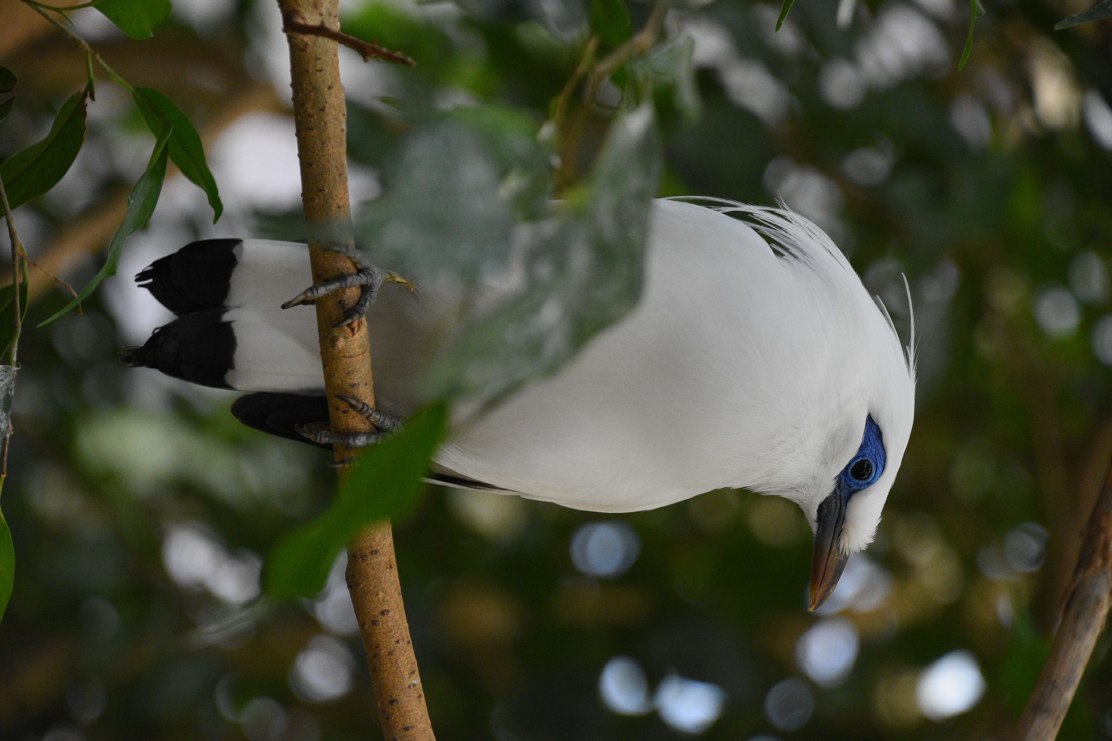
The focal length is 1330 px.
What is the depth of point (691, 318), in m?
0.333
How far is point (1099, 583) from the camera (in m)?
0.335
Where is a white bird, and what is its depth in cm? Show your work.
Position in the image: (635, 389)
Opposite edges: (129, 350), (913, 400)
Size in the image = √((913 − 129)² + (400 − 350)²) = 786 px
Real size ≈ 21.5 cm
Distance from the camera = focal length × real size / size in the image = 1330 × 21.5 / 786 = 36.4 cm
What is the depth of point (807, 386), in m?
0.354
